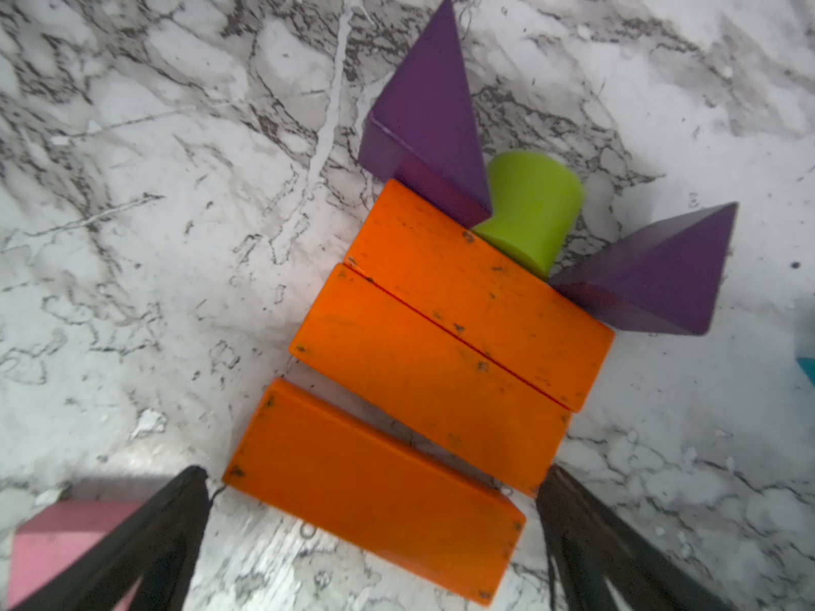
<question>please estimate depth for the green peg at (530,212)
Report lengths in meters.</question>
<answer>0.109 m</answer>
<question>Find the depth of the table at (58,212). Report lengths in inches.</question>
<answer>4.1 in</answer>
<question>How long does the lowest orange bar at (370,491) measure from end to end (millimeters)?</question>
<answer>88 mm</answer>
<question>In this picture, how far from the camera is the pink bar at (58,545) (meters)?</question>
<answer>0.089 m</answer>
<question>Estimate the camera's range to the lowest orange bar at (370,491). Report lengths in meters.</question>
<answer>0.100 m</answer>
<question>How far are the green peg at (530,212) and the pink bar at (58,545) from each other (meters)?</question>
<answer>0.158 m</answer>
